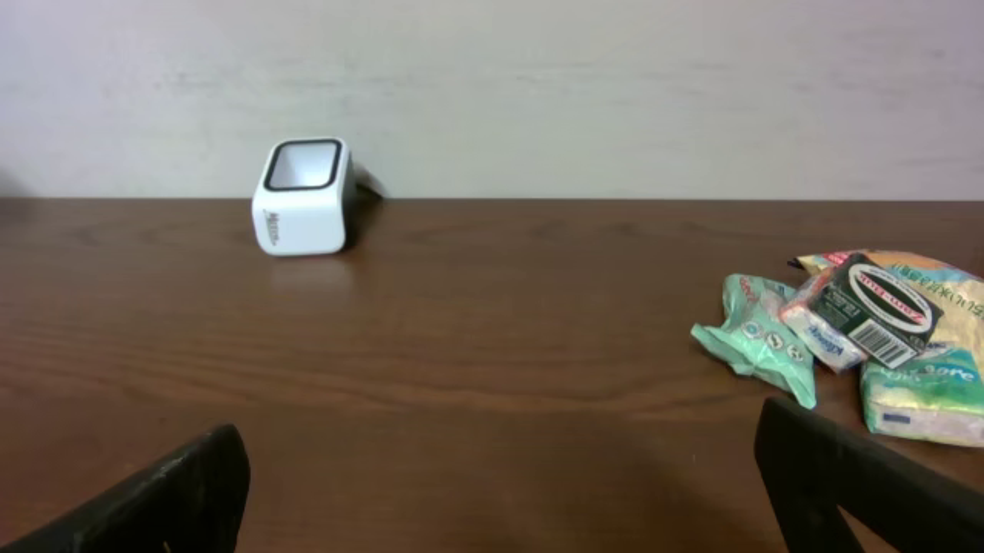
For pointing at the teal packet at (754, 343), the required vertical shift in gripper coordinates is down.
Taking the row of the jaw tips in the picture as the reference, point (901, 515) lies below it.
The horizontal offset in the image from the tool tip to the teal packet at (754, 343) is 17.7 cm to the right.
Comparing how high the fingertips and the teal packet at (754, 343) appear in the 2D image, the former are lower.
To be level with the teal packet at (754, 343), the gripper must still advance 21.2 cm.
